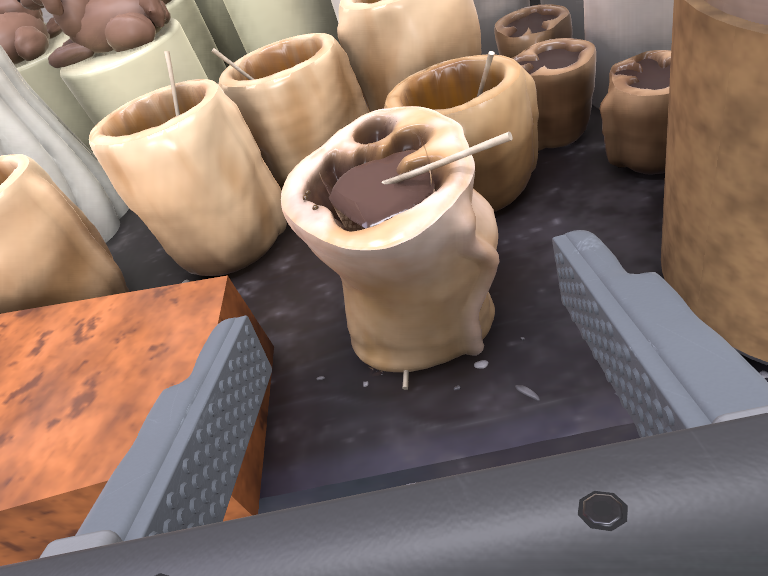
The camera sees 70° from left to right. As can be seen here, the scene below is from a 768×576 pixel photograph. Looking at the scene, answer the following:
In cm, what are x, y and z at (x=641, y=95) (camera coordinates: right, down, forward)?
(10.6, -7.9, 22.4)

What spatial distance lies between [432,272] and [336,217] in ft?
0.152

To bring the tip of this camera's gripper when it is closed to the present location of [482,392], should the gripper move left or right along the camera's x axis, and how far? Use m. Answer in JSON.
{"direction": "right", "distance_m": 0.030}

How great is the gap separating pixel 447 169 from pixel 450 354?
0.239ft

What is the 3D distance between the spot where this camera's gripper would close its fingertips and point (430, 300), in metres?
0.030

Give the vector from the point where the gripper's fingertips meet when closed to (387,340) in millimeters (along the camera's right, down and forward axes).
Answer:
(-4, 14, 47)

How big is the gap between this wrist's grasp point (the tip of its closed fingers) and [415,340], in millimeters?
47

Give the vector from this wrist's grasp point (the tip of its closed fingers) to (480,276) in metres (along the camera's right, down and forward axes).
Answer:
(0.027, -0.009, 0.032)

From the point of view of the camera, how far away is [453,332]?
19.8 centimetres

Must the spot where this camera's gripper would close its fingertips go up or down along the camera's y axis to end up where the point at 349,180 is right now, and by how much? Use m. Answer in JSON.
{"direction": "up", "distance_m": 0.042}

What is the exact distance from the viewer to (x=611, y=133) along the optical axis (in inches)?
9.81

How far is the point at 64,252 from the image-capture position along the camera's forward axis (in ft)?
0.849

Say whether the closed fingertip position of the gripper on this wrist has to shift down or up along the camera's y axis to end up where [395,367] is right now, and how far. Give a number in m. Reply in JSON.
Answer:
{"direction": "down", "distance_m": 0.025}

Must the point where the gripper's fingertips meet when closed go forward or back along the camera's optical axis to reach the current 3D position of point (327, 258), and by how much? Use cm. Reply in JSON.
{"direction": "forward", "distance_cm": 2.0}

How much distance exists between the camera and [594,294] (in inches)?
4.45

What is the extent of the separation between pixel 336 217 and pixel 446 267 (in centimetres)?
4.9

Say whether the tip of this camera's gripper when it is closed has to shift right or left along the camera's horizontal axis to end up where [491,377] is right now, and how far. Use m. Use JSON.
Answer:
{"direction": "right", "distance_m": 0.034}

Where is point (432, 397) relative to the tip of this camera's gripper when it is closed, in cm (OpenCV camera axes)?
(1.3, 3.5, 4.9)

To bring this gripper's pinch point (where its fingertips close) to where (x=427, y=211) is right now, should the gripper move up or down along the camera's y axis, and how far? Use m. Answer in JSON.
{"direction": "up", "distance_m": 0.027}

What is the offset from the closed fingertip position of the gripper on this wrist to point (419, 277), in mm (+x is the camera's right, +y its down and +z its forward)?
(6, -9, 18)
